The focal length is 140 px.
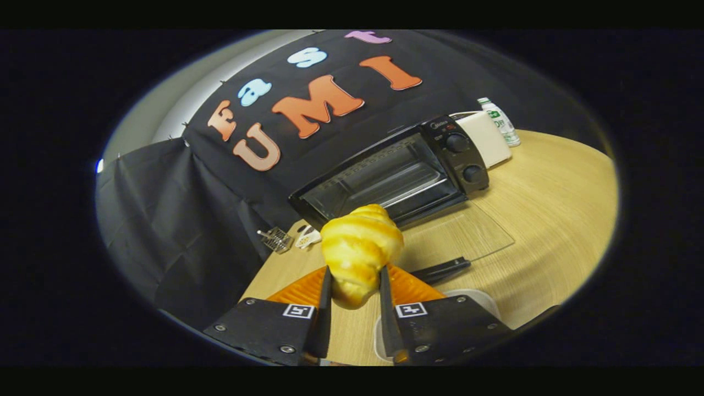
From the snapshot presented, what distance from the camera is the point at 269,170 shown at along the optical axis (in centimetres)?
93.5

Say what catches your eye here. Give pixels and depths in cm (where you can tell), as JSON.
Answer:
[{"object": "desk", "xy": [550, 220]}, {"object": "croissant", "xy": [360, 251], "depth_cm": 11.7}, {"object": "oven", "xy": [395, 176]}]

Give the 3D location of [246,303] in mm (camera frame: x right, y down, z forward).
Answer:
(-49, 56, 64)

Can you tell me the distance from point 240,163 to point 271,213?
524mm

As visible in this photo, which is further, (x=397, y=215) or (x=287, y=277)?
(x=287, y=277)

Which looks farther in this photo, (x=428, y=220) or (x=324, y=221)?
(x=324, y=221)

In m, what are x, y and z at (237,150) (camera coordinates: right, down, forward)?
(-0.691, -0.521, 0.852)

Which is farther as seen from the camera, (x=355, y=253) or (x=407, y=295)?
(x=355, y=253)

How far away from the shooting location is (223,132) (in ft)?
2.47

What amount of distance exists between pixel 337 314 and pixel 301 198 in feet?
0.90

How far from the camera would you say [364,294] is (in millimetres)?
108

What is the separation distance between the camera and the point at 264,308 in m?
0.06

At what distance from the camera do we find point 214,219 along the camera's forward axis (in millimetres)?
864

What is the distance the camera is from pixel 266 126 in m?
0.74

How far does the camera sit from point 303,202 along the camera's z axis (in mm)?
344

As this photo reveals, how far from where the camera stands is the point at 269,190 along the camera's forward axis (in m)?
1.03

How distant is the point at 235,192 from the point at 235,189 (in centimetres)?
3.3

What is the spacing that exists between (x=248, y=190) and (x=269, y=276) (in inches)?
32.33
